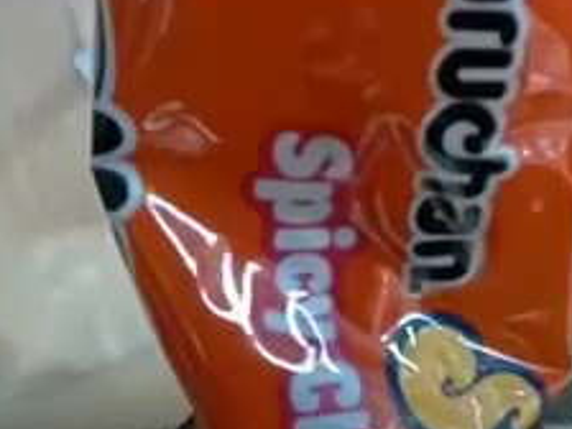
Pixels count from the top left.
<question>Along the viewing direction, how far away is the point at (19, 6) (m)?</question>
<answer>Close to 0.233 metres.</answer>
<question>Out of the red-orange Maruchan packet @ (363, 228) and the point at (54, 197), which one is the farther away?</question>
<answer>It's the point at (54, 197).</answer>
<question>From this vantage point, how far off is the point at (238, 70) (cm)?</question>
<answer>The camera is 6.1 centimetres from the point at (238, 70).</answer>
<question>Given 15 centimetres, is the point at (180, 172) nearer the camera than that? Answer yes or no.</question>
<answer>yes</answer>
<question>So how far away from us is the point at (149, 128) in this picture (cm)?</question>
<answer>About 6.2 centimetres.</answer>
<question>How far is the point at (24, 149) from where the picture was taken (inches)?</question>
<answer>Roughly 9.8 inches from the viewpoint.</answer>
